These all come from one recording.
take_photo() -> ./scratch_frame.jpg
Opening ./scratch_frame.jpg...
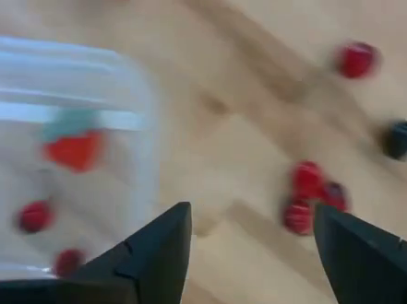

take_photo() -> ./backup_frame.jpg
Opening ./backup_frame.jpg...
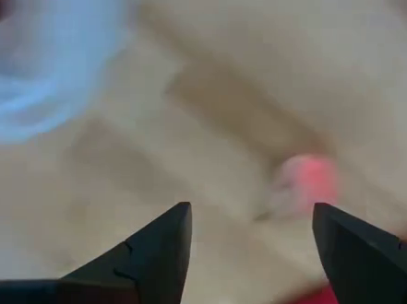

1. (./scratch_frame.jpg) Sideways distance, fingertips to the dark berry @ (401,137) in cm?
Centering the tool tip on the dark berry @ (401,137) calls for a sideways translation of 10.8 centimetres to the right.
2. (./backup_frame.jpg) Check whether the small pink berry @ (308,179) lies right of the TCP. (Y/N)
Y
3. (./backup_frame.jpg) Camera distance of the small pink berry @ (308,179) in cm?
The image puts the small pink berry @ (308,179) at a depth of 14.4 centimetres.
